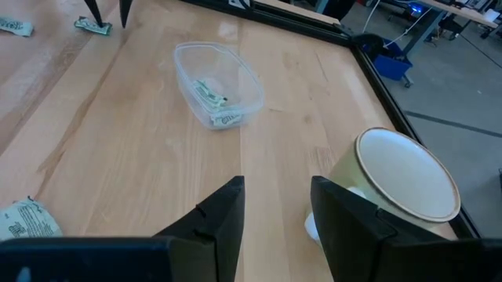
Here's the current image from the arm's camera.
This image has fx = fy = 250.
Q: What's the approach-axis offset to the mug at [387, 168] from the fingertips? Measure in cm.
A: 8.7 cm
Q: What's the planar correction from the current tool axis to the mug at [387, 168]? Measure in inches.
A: Right: 3.9 in; down: 1.4 in
